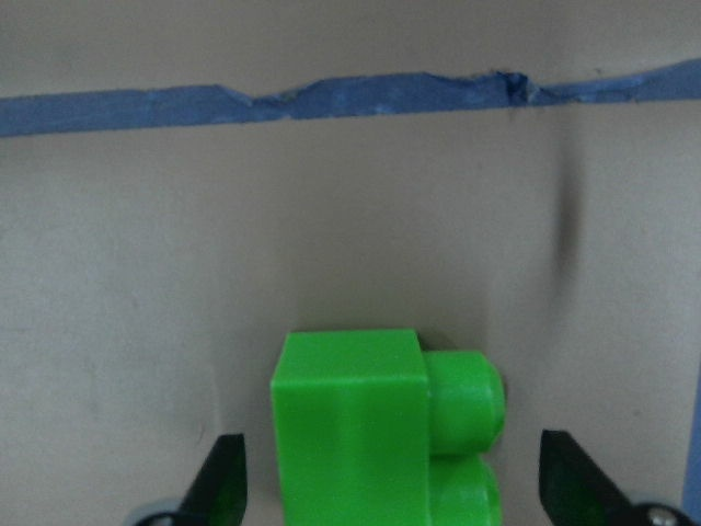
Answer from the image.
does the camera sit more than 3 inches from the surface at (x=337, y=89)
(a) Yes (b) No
(a) Yes

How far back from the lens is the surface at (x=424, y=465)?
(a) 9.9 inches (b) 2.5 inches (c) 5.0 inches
(c) 5.0 inches

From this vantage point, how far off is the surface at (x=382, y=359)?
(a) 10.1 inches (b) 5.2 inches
(b) 5.2 inches

